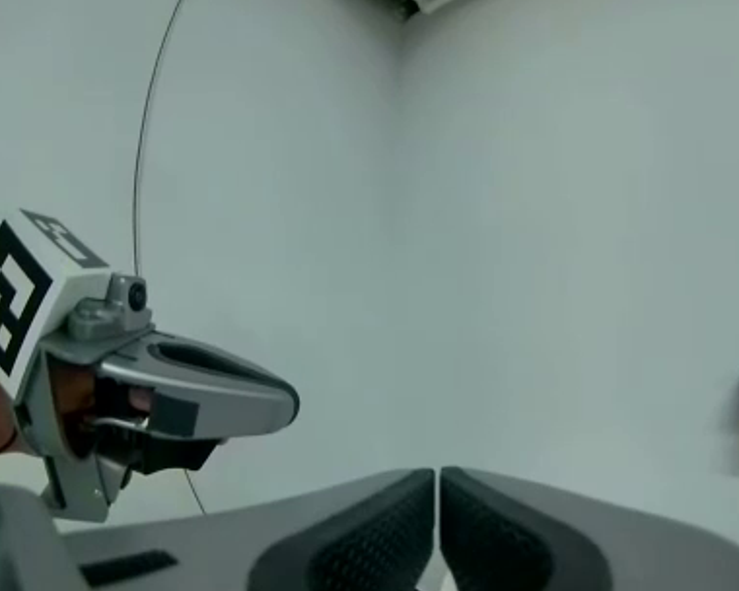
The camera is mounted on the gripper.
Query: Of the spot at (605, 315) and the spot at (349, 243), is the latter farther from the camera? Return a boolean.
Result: True
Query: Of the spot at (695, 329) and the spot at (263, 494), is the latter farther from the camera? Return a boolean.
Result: True
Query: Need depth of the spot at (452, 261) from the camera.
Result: ~88.4 cm
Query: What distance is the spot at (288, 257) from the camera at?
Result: ~85.8 cm
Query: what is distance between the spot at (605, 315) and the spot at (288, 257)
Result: ~84.3 cm
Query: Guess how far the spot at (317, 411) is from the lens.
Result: ~87.7 cm
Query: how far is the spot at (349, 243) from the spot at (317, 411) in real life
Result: ~54.8 cm
